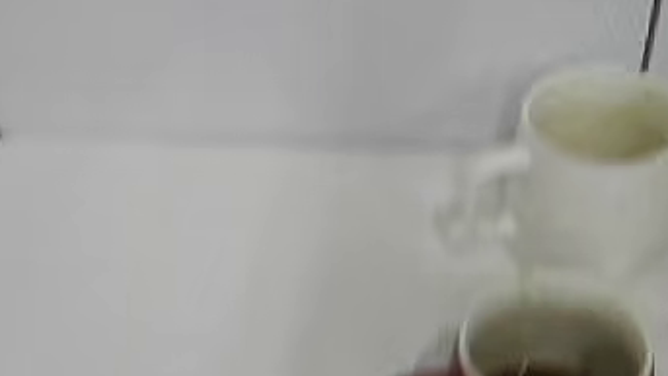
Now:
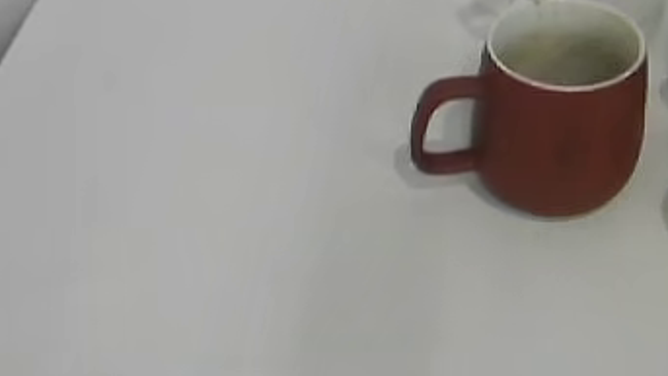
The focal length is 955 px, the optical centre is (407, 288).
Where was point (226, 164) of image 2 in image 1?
out of view
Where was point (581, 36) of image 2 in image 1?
[575, 309]
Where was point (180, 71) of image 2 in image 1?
[111, 295]
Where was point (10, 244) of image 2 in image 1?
out of view
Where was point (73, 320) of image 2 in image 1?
out of view
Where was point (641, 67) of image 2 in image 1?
out of view
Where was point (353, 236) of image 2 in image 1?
out of view
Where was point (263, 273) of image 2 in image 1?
out of view
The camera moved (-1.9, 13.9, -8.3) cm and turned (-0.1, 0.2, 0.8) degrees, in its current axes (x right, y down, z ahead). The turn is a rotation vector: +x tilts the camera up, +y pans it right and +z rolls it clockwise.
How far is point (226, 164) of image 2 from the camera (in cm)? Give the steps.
In image 1: out of view, so can't triangulate
Depth by eye ≈ 53.0 cm
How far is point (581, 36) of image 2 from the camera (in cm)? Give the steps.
In image 1: (575, 309)
Lens distortion: small
With the camera's turn undone = (575, 309) rotated by (0.1, -0.2, -0.8) degrees = (572, 305)
Disparity in y = 305 - 36 = 269 px
Pixels from centre = 305 - 288 = 17 px
Depth = (focal length · move down - pixels from centre · move ahead) / disparity = (955 · 13.9 - 17 · (-8.3)) / 269 = (13274.5 - (-141.1)) / 269 = 13415.6 / 269 = 49.9 cm
